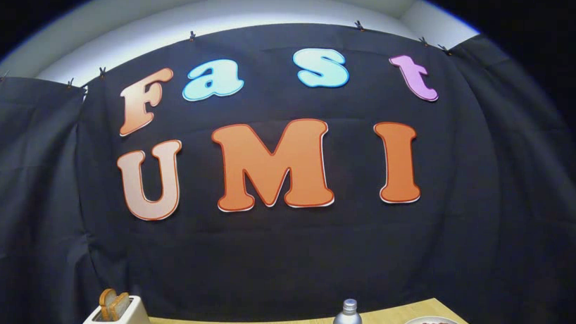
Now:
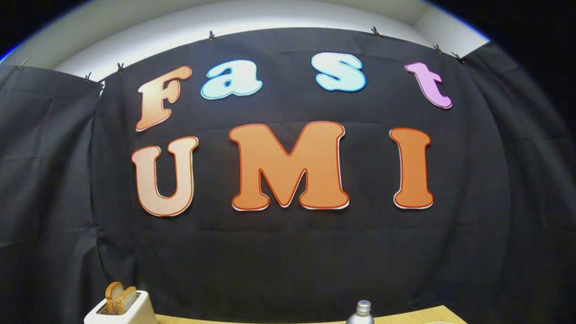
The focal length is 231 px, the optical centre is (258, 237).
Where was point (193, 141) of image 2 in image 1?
[177, 144]
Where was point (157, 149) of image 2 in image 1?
[141, 154]
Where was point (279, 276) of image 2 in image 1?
[268, 275]
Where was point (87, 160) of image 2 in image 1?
[74, 167]
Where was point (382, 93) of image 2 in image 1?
[366, 87]
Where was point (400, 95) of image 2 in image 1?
[384, 89]
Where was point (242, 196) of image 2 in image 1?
[227, 197]
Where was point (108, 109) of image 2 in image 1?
[91, 115]
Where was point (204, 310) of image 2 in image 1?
[197, 311]
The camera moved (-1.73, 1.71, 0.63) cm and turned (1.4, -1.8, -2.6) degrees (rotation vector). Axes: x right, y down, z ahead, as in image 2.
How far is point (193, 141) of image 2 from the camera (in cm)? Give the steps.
Same point in image 1: (177, 144)
Lens distortion: too large to triangulate
Depth by eye ≈ 71.1 cm
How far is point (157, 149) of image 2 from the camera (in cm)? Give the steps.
Same point in image 1: (141, 154)
Lens distortion: too large to triangulate
Depth by eye ≈ 74.3 cm
